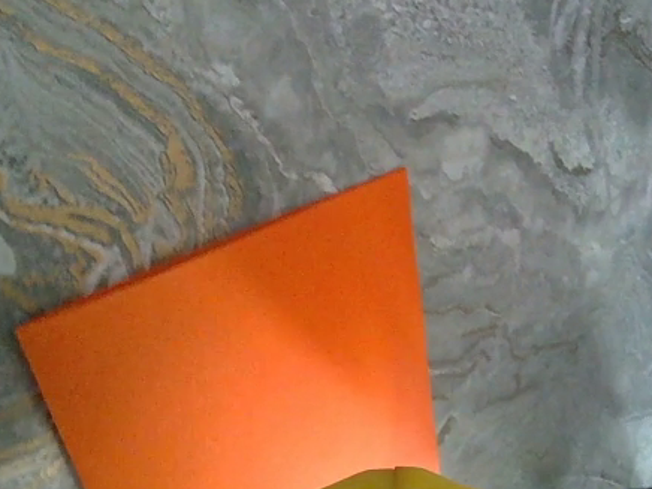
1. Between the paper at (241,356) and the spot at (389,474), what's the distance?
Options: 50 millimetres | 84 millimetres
50 millimetres
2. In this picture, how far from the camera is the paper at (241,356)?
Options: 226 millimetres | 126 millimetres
126 millimetres
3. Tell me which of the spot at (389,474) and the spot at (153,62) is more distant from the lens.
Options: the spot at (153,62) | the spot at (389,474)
the spot at (153,62)
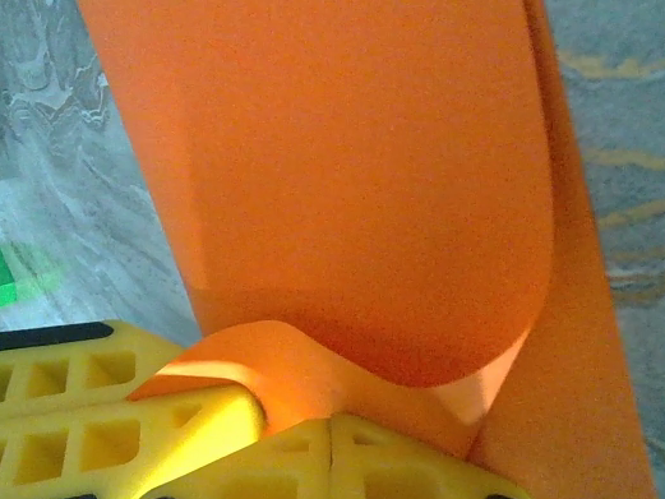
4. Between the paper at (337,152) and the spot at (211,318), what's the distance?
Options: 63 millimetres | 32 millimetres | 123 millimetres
63 millimetres
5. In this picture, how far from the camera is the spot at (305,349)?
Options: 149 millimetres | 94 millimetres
94 millimetres
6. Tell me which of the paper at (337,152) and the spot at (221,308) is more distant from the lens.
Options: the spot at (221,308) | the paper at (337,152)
the spot at (221,308)
